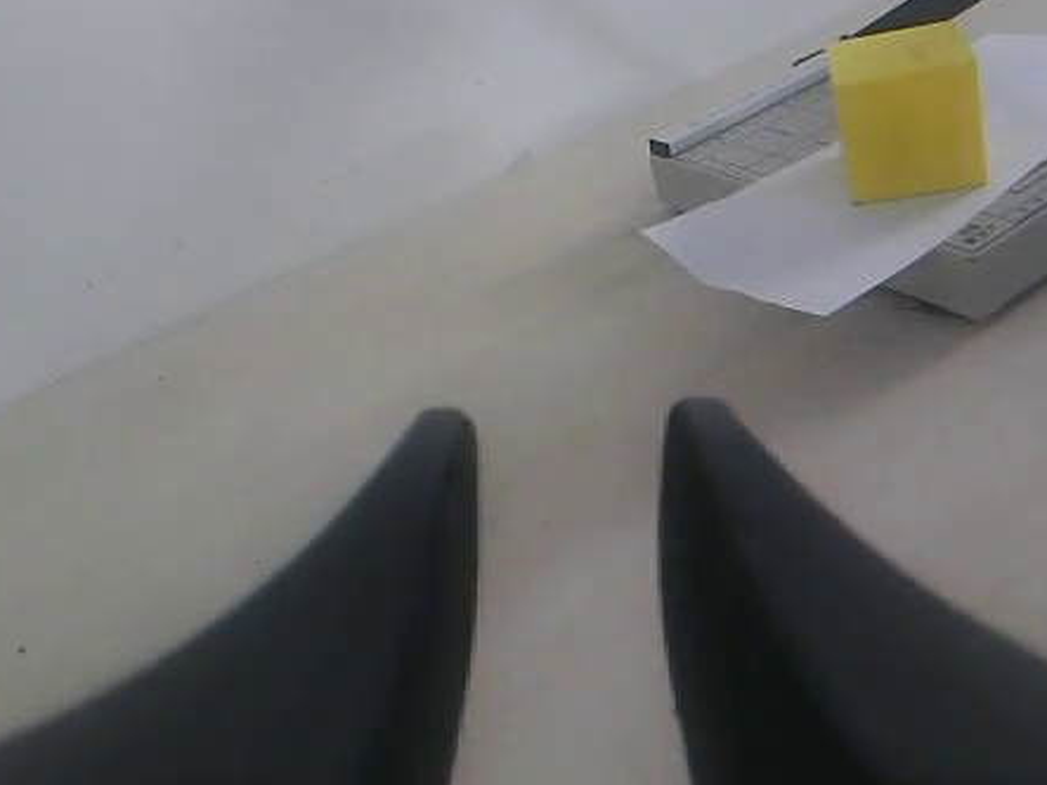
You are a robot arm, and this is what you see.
[request] how wide would u say the cube is
[1] 14 cm
[2] 6 cm
[reply] [2] 6 cm
[request] What's the distance to the cube from the camera position?
[1] 86 cm
[2] 143 cm
[3] 52 cm
[reply] [3] 52 cm
